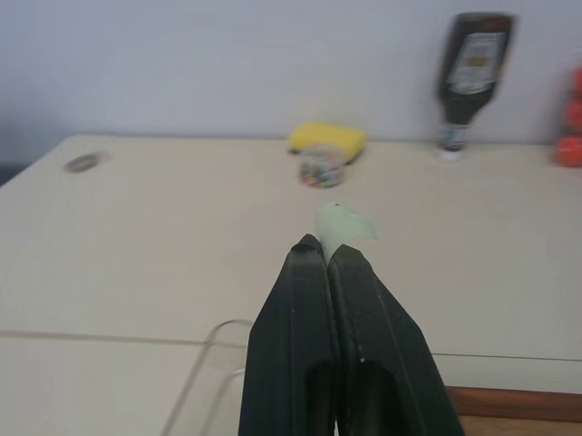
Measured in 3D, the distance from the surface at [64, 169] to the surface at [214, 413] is 18 in.
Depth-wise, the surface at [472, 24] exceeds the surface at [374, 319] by 14 in.
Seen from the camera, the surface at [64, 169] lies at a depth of 21 in.
